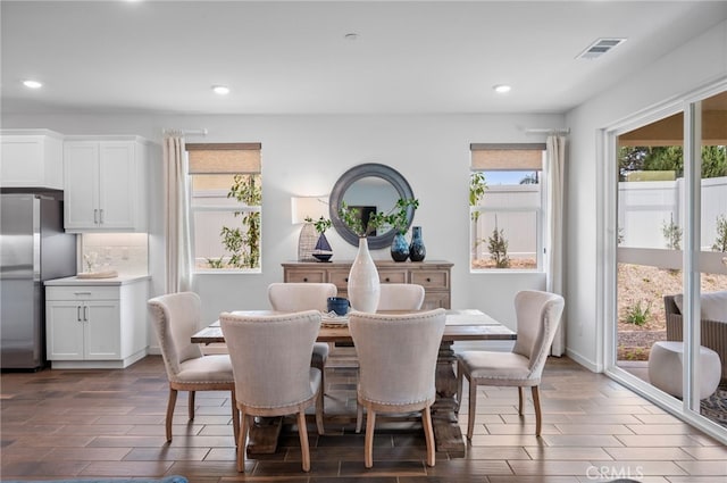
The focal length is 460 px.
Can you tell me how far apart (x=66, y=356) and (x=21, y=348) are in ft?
1.31

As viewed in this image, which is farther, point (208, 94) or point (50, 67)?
point (208, 94)

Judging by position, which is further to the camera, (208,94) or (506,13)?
(208,94)

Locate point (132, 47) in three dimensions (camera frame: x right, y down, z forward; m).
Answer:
(-1.61, -1.36, 3.20)

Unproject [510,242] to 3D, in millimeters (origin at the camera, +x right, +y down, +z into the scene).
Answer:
(1691, 13, 5262)

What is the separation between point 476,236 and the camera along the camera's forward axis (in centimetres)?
526

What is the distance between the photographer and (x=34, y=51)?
10.8ft

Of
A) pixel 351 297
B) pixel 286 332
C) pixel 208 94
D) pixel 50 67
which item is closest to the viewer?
pixel 286 332

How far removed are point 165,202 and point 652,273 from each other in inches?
185

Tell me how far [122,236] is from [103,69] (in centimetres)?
209

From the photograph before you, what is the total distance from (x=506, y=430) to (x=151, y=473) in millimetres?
2222

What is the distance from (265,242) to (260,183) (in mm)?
672

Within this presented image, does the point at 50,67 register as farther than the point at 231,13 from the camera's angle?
Yes

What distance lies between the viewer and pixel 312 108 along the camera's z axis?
4.82 metres

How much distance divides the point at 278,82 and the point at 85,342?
3.20 meters

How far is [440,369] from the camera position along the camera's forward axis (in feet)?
9.76

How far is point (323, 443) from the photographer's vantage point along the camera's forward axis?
289 cm

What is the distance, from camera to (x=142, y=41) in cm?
310

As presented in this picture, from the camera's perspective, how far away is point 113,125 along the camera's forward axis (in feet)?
16.8

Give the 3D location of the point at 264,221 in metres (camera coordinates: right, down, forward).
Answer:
(-1.12, -0.23, 5.14)

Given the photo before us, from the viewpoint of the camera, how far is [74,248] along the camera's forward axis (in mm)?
5074

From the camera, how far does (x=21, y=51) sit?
129 inches

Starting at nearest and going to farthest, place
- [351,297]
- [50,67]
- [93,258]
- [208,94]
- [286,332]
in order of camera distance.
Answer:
[286,332]
[351,297]
[50,67]
[208,94]
[93,258]
